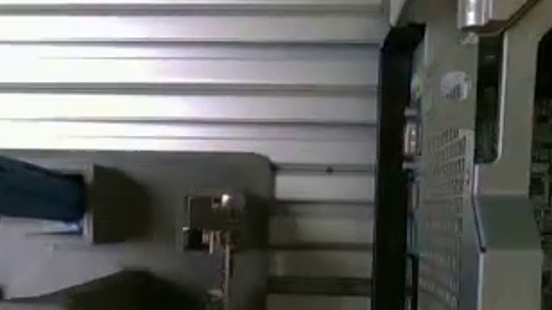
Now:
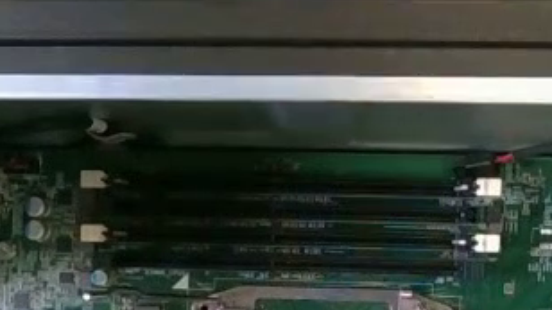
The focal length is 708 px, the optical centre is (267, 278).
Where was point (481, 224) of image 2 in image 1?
out of view
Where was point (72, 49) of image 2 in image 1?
out of view
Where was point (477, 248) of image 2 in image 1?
out of view
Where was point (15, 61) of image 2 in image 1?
out of view
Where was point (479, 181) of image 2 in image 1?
out of view
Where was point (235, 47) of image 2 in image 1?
out of view
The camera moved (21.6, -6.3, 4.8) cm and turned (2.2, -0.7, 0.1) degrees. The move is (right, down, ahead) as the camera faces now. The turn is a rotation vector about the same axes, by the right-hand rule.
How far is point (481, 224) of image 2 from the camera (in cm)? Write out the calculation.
Match in image 1: out of view, so can't triangulate
Estimated depth ~ 27.0 cm
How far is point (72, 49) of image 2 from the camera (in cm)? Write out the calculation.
Match in image 1: out of view, so can't triangulate
Estimated depth ~ 12.9 cm
